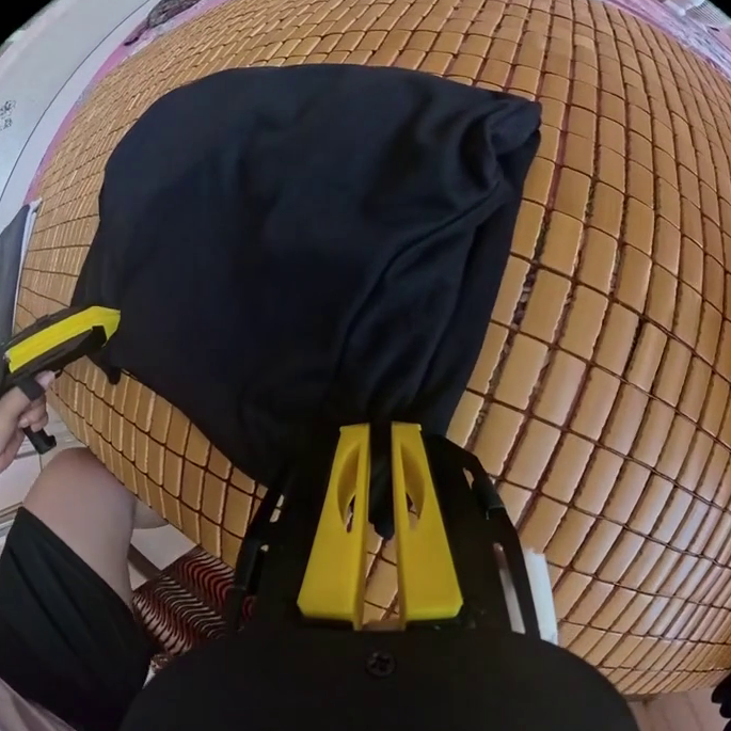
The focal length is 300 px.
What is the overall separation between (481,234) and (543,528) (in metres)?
0.185

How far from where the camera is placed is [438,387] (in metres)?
0.159

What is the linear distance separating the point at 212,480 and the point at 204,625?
1.112 feet

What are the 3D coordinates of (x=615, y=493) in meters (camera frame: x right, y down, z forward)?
(0.161, 0.074, 0.136)

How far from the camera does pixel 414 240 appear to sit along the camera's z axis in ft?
0.532

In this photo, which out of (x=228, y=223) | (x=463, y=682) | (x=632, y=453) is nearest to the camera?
(x=463, y=682)

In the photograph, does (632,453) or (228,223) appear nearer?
(632,453)

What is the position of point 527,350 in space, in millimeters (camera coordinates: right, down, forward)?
(93, -12, 158)

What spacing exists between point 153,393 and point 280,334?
0.526 feet

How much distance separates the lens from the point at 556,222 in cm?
15.5

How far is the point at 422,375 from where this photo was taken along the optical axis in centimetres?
16.0

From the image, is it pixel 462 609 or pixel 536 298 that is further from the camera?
pixel 536 298

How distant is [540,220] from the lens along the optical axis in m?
0.158

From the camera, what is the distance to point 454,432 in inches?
6.60

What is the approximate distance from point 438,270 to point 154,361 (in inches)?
8.94

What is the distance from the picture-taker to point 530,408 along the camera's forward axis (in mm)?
156

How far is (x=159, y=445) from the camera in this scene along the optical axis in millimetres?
234

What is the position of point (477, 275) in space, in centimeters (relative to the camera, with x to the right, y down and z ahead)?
(6.2, -5.2, 16.0)

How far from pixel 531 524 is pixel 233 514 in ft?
0.746

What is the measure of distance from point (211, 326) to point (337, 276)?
9.7cm

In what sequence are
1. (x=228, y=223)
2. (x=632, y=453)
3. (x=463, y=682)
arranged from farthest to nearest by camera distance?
(x=228, y=223), (x=632, y=453), (x=463, y=682)

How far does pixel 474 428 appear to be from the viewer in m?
0.165

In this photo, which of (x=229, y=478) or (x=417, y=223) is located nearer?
(x=417, y=223)
